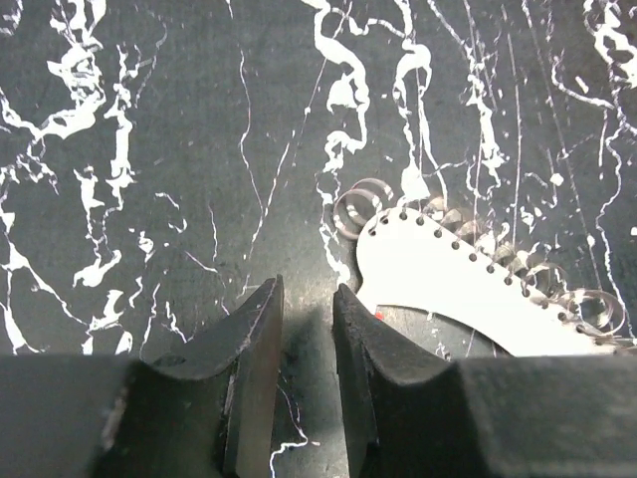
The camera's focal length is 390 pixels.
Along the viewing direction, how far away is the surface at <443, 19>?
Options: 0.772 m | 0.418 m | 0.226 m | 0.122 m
0.226 m
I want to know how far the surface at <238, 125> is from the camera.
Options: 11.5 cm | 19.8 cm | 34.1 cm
19.8 cm
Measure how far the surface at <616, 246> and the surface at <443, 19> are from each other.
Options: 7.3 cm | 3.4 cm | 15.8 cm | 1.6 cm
15.8 cm
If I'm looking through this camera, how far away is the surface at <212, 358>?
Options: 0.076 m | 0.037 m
0.076 m
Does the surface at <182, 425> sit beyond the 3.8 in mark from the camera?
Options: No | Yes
No
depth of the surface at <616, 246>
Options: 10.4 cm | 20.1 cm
20.1 cm
